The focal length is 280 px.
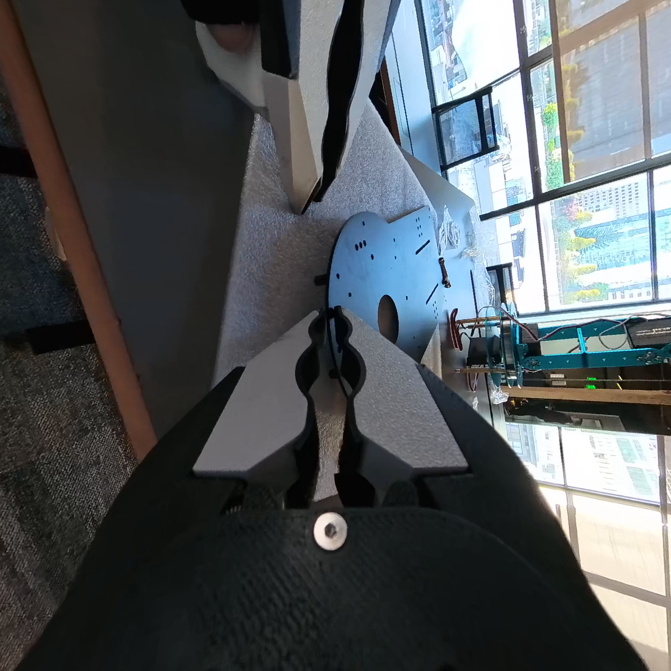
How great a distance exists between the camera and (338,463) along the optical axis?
0.563ft

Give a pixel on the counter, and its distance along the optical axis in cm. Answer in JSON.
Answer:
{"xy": [163, 181], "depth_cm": 10.7}

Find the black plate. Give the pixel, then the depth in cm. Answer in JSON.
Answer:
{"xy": [377, 268], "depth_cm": 20.5}

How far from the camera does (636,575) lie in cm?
320.7

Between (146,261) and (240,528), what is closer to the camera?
(240,528)

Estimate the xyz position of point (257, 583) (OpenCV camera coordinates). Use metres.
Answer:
(-0.012, 0.039, 0.044)

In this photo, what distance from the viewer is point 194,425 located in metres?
0.07

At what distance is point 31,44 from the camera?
0.08m

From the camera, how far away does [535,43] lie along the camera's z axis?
260.5cm

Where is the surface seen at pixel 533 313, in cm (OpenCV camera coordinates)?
(222.5, -25.0, 317.0)

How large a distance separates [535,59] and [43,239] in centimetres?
399.3

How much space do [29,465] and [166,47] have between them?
1.10 meters

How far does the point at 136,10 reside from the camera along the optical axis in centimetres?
10.4

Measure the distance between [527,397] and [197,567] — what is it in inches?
154.81

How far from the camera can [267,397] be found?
3.28 inches

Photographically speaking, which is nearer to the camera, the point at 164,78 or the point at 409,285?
the point at 164,78

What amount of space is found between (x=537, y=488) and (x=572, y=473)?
4583 mm

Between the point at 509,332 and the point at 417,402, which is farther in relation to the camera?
the point at 509,332

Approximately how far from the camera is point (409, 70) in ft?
5.21
